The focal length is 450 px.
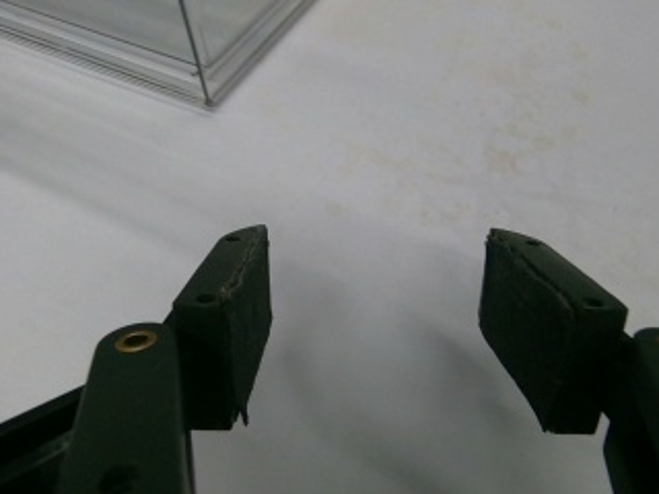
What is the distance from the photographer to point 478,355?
0.120 m

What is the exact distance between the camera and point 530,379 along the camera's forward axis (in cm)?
8.1

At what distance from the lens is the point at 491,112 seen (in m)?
0.171

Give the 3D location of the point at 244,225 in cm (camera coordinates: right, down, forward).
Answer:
(-2.7, -0.7, 14.2)

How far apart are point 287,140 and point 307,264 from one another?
0.170 ft

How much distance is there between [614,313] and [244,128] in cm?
13.4

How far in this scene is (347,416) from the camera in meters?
0.112

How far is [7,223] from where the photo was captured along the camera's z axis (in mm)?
142

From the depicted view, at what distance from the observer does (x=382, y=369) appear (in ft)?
0.388

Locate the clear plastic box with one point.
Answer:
[159, 48]

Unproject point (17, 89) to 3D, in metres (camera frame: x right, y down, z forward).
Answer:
(-0.121, -0.061, 0.175)

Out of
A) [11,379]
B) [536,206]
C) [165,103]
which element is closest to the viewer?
[11,379]

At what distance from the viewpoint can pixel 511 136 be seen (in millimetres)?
164

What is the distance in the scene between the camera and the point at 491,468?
0.347ft

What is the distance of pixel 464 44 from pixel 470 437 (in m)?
0.161

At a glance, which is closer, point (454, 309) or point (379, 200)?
point (454, 309)

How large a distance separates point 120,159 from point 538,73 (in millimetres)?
168

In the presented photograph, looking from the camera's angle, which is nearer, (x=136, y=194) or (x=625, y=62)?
(x=136, y=194)
